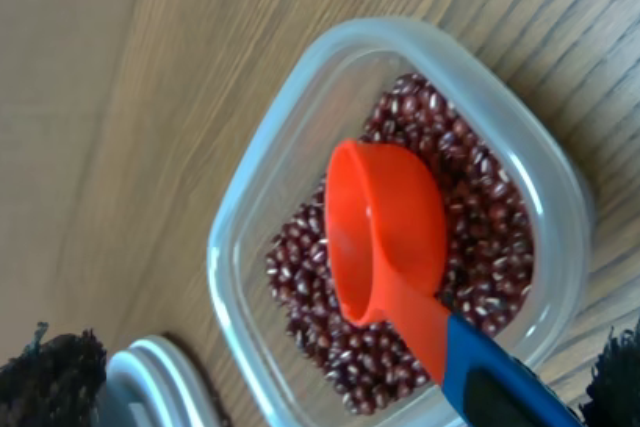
<question>Fingertips to the orange scoop at (385,230): how far?</question>
<answer>About 7.7 cm straight-line.</answer>
